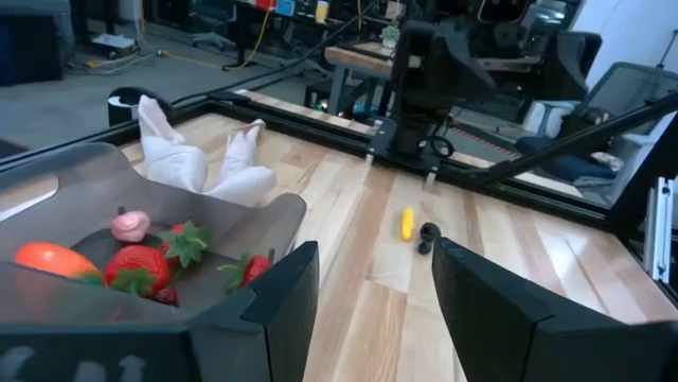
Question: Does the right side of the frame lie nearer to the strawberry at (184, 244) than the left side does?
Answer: no

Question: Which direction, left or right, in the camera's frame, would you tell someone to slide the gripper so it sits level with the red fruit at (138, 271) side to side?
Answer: left

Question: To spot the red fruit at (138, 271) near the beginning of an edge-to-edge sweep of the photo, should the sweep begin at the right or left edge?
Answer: left

